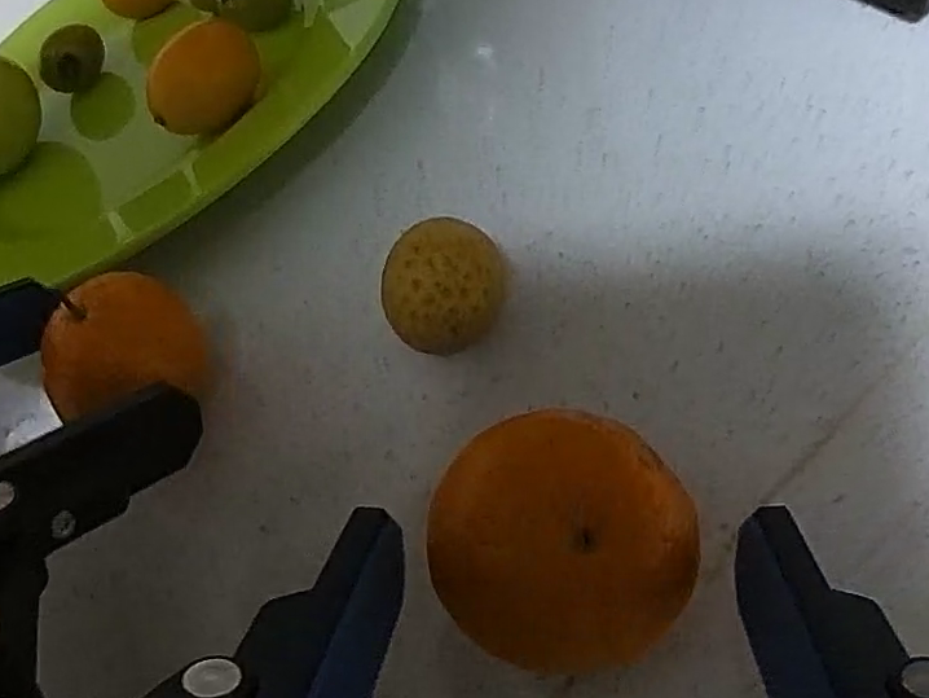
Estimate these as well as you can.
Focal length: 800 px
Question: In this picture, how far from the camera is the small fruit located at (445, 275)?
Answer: 15.7 cm

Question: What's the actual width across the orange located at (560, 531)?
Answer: 4.1 cm

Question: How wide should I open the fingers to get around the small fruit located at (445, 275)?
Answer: 2.5 cm

